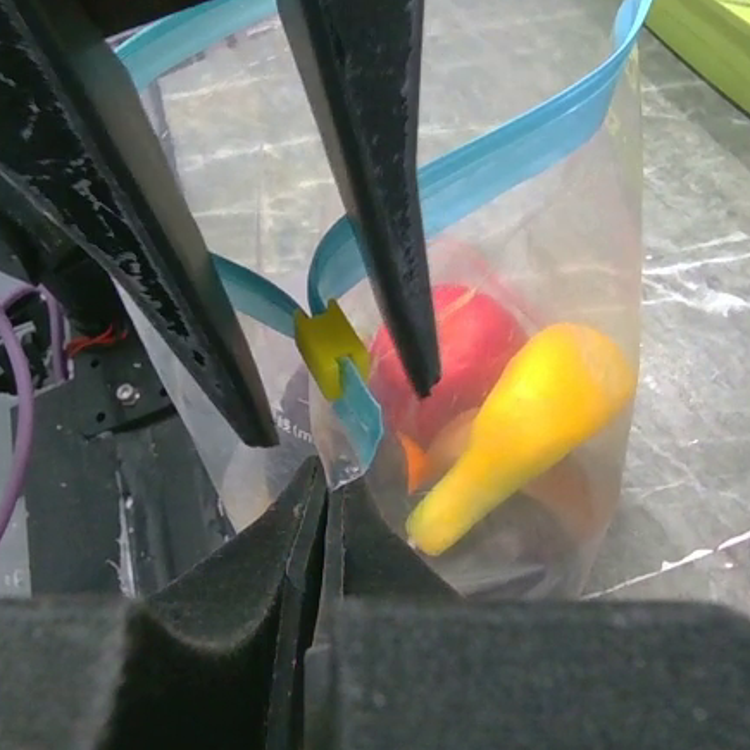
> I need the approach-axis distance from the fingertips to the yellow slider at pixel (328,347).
0.9 centimetres
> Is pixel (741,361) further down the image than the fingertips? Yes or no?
No
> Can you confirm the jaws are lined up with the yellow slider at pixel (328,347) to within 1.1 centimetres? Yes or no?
No
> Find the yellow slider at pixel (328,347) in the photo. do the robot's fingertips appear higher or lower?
Lower
